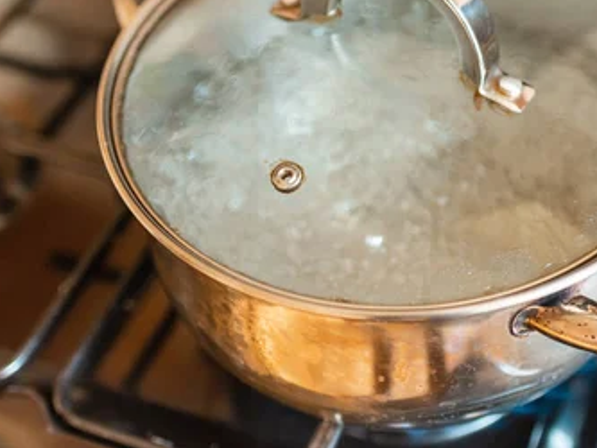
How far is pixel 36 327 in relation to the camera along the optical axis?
1.99 feet

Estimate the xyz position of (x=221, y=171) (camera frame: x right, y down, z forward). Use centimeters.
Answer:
(-4, -3, 52)

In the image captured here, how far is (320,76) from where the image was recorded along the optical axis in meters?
0.55

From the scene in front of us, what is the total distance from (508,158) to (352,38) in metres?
0.12

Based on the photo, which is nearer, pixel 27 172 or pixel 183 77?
pixel 183 77

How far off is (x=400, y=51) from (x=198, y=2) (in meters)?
0.13

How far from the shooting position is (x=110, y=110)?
536mm

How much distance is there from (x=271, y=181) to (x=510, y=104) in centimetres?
13

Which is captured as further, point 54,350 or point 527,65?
point 54,350

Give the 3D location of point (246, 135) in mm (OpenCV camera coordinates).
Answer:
(-27, -46, 535)

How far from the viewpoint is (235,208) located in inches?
19.9

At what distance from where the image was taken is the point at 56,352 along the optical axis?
66 centimetres

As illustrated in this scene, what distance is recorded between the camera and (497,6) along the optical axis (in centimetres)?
58

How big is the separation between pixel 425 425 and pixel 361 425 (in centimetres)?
3

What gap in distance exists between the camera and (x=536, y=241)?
1.56ft

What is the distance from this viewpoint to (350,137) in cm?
52

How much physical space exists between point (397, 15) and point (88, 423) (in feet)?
0.92

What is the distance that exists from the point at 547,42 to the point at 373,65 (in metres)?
0.10

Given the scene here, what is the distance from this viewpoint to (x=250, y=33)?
0.59 meters

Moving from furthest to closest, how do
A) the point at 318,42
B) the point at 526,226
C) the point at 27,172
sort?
the point at 27,172 > the point at 318,42 > the point at 526,226

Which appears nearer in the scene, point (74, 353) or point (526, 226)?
point (526, 226)

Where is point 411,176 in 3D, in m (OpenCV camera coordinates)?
(0.06, -0.02, 0.51)

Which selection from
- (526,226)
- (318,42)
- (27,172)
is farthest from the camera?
(27,172)
